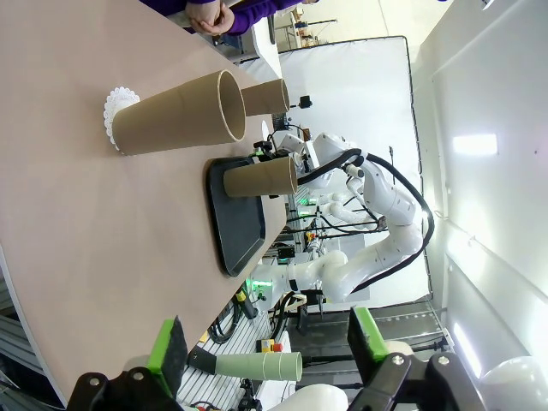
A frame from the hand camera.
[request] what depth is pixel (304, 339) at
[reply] The camera is 384 cm from pixel (304, 339).
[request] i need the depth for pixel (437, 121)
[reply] About 375 cm.
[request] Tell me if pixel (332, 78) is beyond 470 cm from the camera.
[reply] No
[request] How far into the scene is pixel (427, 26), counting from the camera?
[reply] Close to 336 cm.
